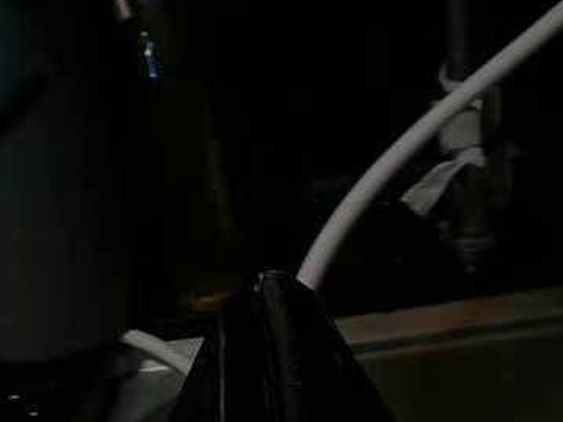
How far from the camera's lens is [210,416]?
0.073m

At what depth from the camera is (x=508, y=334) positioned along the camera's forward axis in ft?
1.398

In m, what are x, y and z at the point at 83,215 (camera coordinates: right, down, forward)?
(-0.125, 0.003, 0.388)

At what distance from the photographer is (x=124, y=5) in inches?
10.44

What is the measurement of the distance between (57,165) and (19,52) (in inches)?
2.72

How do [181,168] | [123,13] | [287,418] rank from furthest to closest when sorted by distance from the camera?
[181,168] → [123,13] → [287,418]

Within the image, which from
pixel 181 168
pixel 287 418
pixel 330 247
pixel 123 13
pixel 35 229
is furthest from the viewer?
pixel 181 168

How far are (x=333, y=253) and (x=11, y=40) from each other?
214 mm

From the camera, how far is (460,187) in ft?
1.463

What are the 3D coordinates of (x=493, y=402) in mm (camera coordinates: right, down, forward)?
(138, 126, 432)

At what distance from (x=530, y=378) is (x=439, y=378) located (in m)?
0.059

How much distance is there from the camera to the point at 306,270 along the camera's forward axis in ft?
0.992

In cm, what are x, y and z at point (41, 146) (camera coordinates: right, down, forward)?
(-14.3, -3.9, 36.2)

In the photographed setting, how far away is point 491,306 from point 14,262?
0.311m

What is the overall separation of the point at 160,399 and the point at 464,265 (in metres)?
0.231

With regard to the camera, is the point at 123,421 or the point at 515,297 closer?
the point at 123,421

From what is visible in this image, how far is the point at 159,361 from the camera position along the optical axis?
1.374 ft

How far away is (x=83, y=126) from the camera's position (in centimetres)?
38.2

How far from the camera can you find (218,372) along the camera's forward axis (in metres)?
0.079

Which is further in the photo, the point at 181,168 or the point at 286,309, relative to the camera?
the point at 181,168

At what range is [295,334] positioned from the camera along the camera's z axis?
0.085m

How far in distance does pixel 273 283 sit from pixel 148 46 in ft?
1.092
